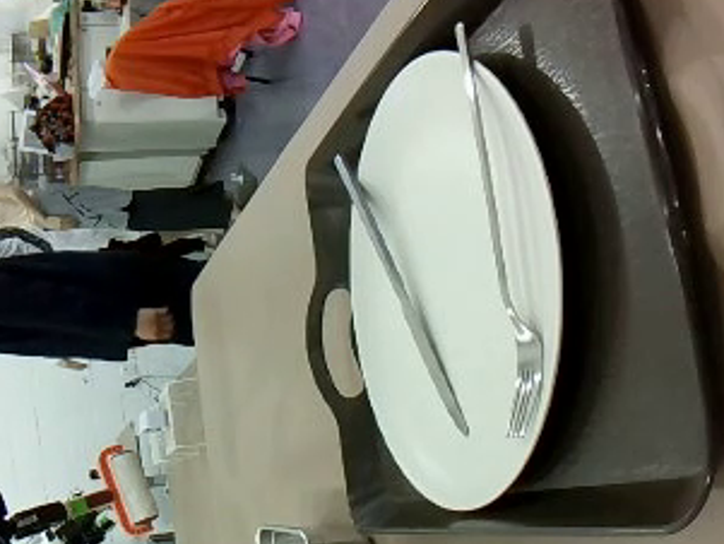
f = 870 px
Prompt: Give the depth of the spot at pixel (133,97) relative to the camera. In m, please.
Response: Looks like 4.01 m.

Prompt: Looking at this photo, what's the depth of the spot at pixel (171,191)? In m, please.
Response: I'd estimate 4.09 m.

Prompt: From where this photo was taken, how far away is the spot at pixel (364,494)? In m, please.
Response: About 0.63 m from the camera.

Prompt: Give me the range from the camera to the spot at pixel (371,54). In m, please.
Response: Somewhere near 0.64 m.

Prompt: Checking: how far is the spot at pixel (78,119) from my camera right now? In m, please.
Response: Close to 3.90 m.

